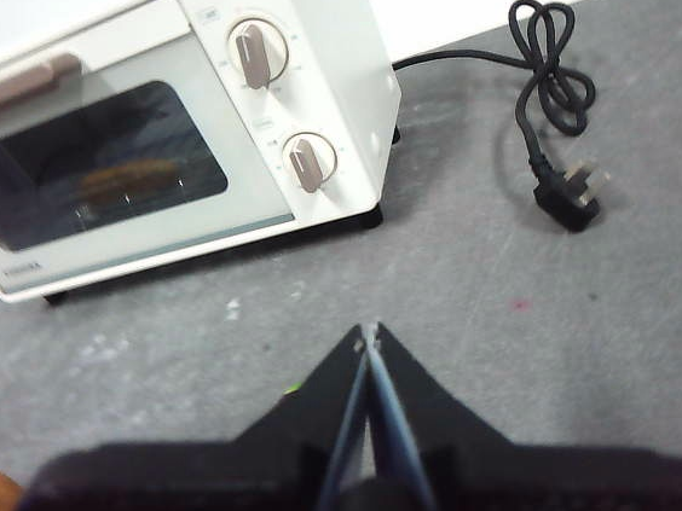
Centering the claw on the oven located at (x=179, y=126) means moving it 12.4 centimetres to the left and 0.8 centimetres up.
Along the camera's viewing axis, the oven located at (x=179, y=126) is 36.0 centimetres out.
